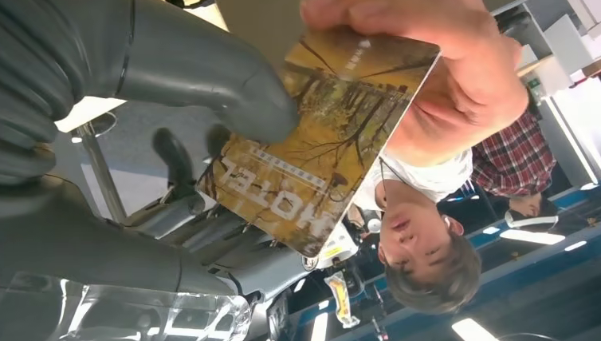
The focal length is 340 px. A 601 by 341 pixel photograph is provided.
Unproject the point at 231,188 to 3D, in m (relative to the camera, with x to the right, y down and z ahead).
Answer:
(-0.026, 0.007, 0.128)

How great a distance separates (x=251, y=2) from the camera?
28.9cm

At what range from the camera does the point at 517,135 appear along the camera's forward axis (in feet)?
6.200

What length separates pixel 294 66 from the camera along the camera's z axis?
0.130 m

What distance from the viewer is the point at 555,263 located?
3.452 metres

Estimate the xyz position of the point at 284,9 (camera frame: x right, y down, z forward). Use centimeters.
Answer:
(-1.3, -12.7, 27.4)

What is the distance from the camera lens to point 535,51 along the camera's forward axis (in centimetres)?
240.2

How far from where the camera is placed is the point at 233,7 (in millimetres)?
293

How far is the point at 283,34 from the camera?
261mm

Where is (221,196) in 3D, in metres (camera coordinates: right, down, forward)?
(-0.030, 0.010, 0.128)

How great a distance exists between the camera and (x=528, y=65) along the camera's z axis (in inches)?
94.72

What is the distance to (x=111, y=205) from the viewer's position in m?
1.755
